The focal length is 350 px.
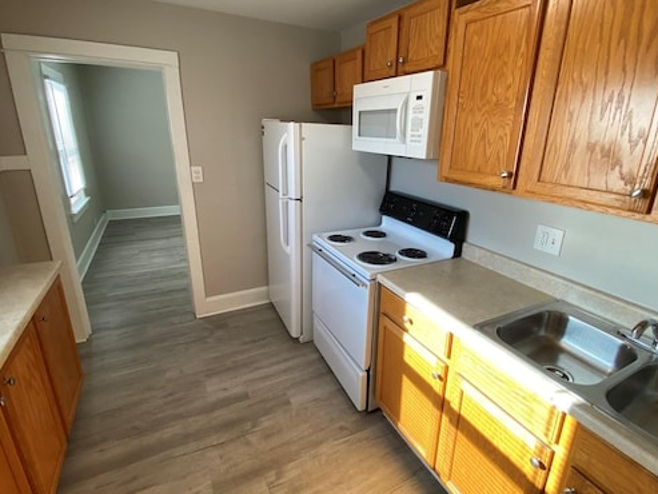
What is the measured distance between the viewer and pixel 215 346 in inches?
110

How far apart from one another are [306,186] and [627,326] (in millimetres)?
1848

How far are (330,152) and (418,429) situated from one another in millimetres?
1721

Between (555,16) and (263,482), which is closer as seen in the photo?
(555,16)

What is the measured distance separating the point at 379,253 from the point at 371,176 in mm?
712

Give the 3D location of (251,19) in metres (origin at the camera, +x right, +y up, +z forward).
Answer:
(-0.59, 1.77, 2.71)

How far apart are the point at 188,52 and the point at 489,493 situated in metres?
3.16

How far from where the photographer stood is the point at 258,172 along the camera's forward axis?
3.07 m

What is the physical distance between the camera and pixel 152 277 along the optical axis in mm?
4001

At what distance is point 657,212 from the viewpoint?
94cm

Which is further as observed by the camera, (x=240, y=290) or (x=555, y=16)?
(x=240, y=290)

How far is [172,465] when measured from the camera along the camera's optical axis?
1851 millimetres

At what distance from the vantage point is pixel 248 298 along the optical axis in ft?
11.0

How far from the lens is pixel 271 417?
2.11 meters

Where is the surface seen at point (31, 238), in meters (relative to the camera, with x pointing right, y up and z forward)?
(-2.03, 0.07, 2.56)

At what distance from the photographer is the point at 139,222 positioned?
5980 mm

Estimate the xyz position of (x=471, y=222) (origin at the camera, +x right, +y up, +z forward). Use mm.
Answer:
(832, 145, 1947)

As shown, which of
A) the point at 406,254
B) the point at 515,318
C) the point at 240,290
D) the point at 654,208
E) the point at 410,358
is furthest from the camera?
the point at 240,290

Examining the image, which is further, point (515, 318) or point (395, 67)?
point (395, 67)

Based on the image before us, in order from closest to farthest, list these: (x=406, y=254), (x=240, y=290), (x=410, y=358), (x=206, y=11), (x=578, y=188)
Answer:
1. (x=578, y=188)
2. (x=410, y=358)
3. (x=406, y=254)
4. (x=206, y=11)
5. (x=240, y=290)

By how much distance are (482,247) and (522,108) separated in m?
0.84

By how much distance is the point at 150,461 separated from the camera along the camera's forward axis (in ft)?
6.15

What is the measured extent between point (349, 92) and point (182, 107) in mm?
1271
